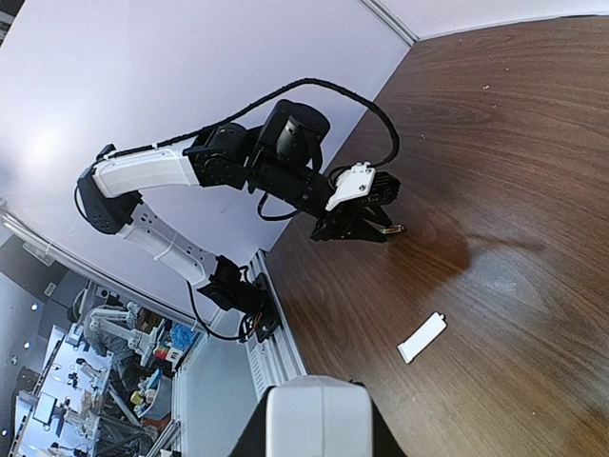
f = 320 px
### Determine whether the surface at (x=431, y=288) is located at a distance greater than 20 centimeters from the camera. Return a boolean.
true

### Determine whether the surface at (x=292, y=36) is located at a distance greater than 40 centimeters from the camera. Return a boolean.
true

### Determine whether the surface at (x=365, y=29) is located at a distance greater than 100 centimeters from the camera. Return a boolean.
false

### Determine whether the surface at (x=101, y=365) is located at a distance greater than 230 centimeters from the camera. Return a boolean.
true

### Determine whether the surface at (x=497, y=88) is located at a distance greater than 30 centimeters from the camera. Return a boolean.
true

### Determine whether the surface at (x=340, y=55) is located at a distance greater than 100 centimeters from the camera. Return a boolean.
false

